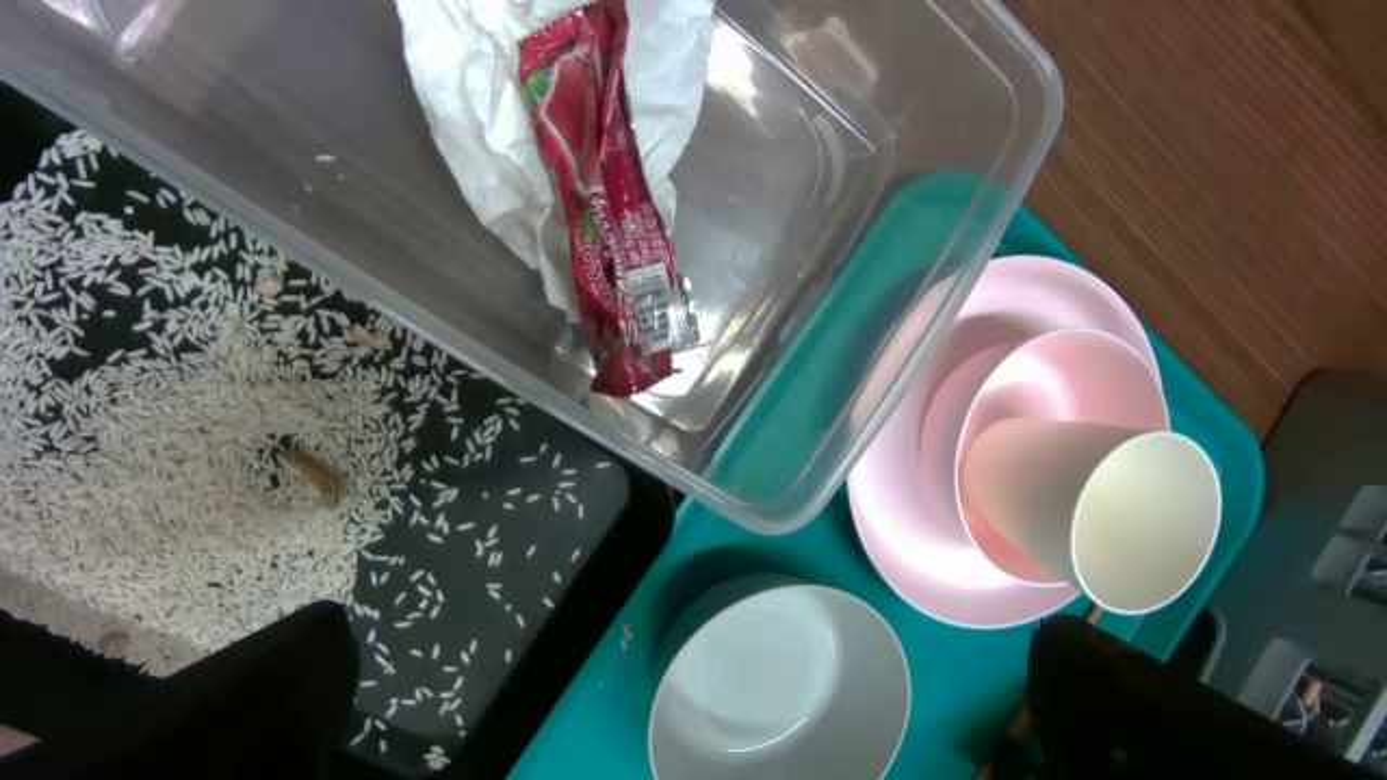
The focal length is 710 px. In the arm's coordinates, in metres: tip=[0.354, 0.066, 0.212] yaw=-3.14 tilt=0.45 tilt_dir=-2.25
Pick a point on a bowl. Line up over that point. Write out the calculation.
Bowl: pixel (783, 694)
Where the gripper would land: (547, 414)
Error right in the image ~ 0.112 m
Error up in the image ~ -0.142 m
Image right, in the arm's axes = (cos(yaw), sin(yaw)) = (cos(-3.14), sin(-3.14)) = (-1.000, -0.002)
Image up, in the arm's axes = (-sin(yaw), cos(yaw)) = (0.002, -1.000)
Move = error right * image right + error up * image up = 0.112 * (-1.000, -0.002) + (-0.142) * (0.002, -1.000) = (-0.112, 0.142) m
Goal = tip + move = (0.354, 0.066) + (-0.112, 0.142) = (0.242, 0.208) m
Length of the move = sqrt((-0.112)**2 + 0.142**2) = 0.181 m
Lined up before moving (within 0.02 m)? 0.181 >= 0.02, so no
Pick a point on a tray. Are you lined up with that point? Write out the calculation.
Tray: pixel (965, 661)
Where the gripper would land: (547, 414)
Error right in the image ~ 0.220 m
Error up in the image ~ -0.141 m
Image right, in the arm's axes = (cos(yaw), sin(yaw)) = (cos(-3.14), sin(-3.14)) = (-1.000, -0.002)
Image up, in the arm's axes = (-sin(yaw), cos(yaw)) = (0.002, -1.000)
Move = error right * image right + error up * image up = 0.220 * (-1.000, -0.002) + (-0.141) * (0.002, -1.000) = (-0.220, 0.141) m
Goal = tip + move = (0.354, 0.066) + (-0.220, 0.141) = (0.134, 0.207) m
Length of the move = sqrt((-0.220)**2 + 0.141**2) = 0.261 m
Lined up (within 0.02 m)? 0.261 >= 0.02, so no
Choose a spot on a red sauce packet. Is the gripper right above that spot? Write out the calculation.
Red sauce packet: pixel (633, 306)
Where the gripper would land: (547, 414)
Error right in the image ~ 0.030 m
Error up in the image ~ 0.046 m
Image right, in the arm's axes = (cos(yaw), sin(yaw)) = (cos(-3.14), sin(-3.14)) = (-1.000, -0.002)
Image up, in the arm's axes = (-sin(yaw), cos(yaw)) = (0.002, -1.000)
Move = error right * image right + error up * image up = 0.030 * (-1.000, -0.002) + 0.046 * (0.002, -1.000) = (-0.030, -0.046) m
Goal = tip + move = (0.354, 0.066) + (-0.030, -0.046) = (0.324, 0.020) m
Length of the move = sqrt((-0.030)**2 + (-0.046)**2) = 0.055 m
Lined up (within 0.02 m)? 0.055 >= 0.02, so no
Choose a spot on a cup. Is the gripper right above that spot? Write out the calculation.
Cup: pixel (1099, 497)
Where the gripper would land: (547, 414)
Error right in the image ~ 0.204 m
Error up in the image ~ -0.025 m
Image right, in the arm's axes = (cos(yaw), sin(yaw)) = (cos(-3.14), sin(-3.14)) = (-1.000, -0.002)
Image up, in the arm's axes = (-sin(yaw), cos(yaw)) = (0.002, -1.000)
Move = error right * image right + error up * image up = 0.204 * (-1.000, -0.002) + (-0.025) * (0.002, -1.000) = (-0.204, 0.025) m
Goal = tip + move = (0.354, 0.066) + (-0.204, 0.025) = (0.150, 0.091) m
Length of the move = sqrt((-0.204)**2 + 0.025**2) = 0.206 m
Lined up (within 0.02 m)? 0.206 >= 0.02, so no
